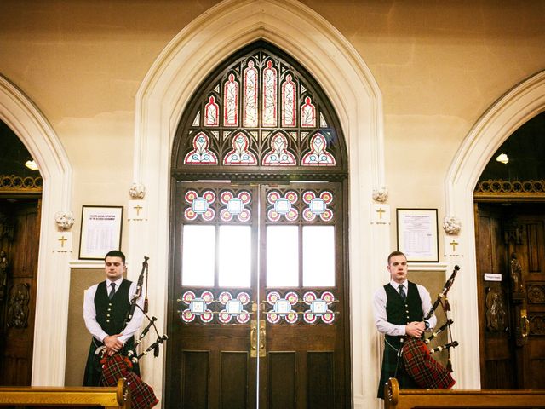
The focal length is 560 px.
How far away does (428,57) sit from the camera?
5121 millimetres

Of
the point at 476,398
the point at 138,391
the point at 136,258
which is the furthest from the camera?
the point at 136,258

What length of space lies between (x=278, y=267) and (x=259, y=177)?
84 centimetres

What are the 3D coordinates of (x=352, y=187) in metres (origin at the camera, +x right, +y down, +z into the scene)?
(0.72, -0.15, 5.04)

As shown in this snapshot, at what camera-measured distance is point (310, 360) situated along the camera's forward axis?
4.93 meters

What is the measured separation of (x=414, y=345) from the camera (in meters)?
4.04

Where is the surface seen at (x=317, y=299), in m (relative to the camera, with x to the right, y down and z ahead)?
(0.40, 0.85, 5.01)

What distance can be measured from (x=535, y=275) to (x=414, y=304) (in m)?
1.98

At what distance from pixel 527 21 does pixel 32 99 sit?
456 cm

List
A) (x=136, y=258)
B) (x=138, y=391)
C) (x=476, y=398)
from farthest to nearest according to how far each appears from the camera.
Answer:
(x=136, y=258), (x=138, y=391), (x=476, y=398)

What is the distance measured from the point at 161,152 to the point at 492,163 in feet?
10.1

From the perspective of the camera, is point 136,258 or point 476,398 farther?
point 136,258

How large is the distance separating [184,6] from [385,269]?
2.98 metres

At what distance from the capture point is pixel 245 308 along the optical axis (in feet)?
16.3

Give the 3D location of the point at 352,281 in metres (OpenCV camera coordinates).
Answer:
(0.70, 0.67, 4.88)

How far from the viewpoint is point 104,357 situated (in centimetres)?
403

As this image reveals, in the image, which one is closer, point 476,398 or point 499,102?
point 476,398

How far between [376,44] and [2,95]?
11.1ft

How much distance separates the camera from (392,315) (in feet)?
13.7

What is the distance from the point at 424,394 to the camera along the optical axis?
319 centimetres

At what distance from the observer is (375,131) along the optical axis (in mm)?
4992

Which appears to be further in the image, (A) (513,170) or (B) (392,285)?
(A) (513,170)

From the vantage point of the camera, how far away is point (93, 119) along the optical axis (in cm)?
500
